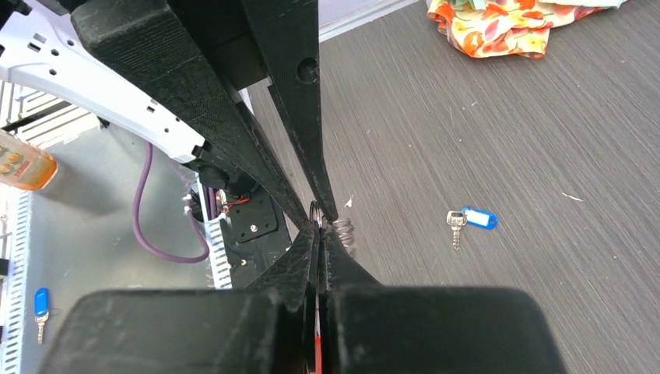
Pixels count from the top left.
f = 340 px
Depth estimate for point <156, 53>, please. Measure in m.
It's 0.085 meters away.
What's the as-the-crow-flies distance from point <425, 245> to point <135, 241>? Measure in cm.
45.9 centimeters or so.
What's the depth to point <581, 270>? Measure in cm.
Somewhere near 40.1 centimeters.
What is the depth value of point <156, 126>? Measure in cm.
37.6 centimeters.
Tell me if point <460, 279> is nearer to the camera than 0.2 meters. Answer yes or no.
no
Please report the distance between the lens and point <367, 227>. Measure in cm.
47.9 centimeters.
